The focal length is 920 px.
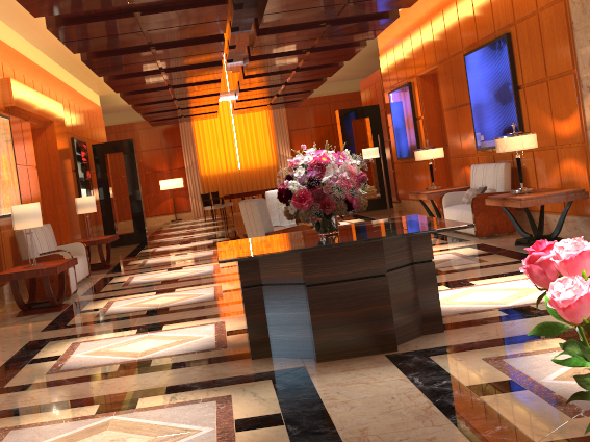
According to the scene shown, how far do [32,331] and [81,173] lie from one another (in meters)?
11.4

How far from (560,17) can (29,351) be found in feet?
21.8

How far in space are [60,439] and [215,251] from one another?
1146cm

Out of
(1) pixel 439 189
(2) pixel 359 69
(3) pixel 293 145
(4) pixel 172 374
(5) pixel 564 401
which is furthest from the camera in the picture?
(3) pixel 293 145

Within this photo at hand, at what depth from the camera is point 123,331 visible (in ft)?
27.2

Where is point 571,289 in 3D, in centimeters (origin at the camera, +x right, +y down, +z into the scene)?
(33, 8, 113)

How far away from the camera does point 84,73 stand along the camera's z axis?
21.4 meters

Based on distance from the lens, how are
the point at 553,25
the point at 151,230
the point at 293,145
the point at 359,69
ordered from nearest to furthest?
the point at 553,25 → the point at 151,230 → the point at 359,69 → the point at 293,145

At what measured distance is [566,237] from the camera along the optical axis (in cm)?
1106

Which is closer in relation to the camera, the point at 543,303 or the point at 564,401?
the point at 564,401

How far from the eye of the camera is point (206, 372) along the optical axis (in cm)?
602

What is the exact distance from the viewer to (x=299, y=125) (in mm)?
33475

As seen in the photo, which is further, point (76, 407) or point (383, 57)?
point (383, 57)

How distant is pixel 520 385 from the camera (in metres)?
4.76

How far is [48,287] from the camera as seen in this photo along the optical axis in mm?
10222

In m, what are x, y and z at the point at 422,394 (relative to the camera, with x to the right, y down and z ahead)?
(0.65, 0.88, 4.81)

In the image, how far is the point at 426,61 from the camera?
16382mm

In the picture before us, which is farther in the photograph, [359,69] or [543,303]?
[359,69]

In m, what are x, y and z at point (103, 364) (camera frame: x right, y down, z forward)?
(-1.42, 1.06, 6.78)

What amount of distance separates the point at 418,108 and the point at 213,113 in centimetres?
1180

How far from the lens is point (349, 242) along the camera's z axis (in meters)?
5.72

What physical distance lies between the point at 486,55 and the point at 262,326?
25.5 feet

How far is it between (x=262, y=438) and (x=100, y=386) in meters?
1.99
